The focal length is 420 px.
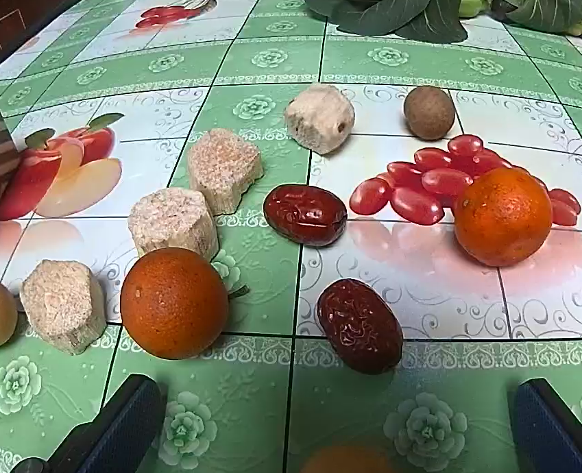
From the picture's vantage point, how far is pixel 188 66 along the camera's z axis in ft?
0.782

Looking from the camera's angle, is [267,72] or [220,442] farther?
[267,72]

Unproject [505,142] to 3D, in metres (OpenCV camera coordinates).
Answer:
(0.098, -0.046, 0.174)

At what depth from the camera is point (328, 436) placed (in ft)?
0.343

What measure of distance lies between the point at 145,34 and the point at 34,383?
26.6cm

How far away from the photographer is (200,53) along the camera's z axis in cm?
24.8

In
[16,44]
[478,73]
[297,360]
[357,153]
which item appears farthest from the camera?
[16,44]

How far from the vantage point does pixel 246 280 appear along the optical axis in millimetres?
139

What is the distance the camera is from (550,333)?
0.115 metres

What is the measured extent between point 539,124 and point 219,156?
0.515 feet

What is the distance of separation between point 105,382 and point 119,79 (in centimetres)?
19.7

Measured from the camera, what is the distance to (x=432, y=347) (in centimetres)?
11.8

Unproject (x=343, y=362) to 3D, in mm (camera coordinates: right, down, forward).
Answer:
(15, 37, 118)

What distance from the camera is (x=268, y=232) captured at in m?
0.151

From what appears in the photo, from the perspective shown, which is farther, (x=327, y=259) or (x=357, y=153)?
(x=357, y=153)

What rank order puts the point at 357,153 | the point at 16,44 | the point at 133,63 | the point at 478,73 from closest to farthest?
the point at 357,153 → the point at 478,73 → the point at 133,63 → the point at 16,44

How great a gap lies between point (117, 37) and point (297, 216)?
0.869ft

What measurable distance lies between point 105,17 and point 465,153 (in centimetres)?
35.5

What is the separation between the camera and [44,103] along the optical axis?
0.791ft

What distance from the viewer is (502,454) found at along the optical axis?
0.309 ft

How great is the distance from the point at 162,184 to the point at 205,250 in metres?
0.051

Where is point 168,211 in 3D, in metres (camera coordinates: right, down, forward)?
(-0.041, -0.009, 0.137)
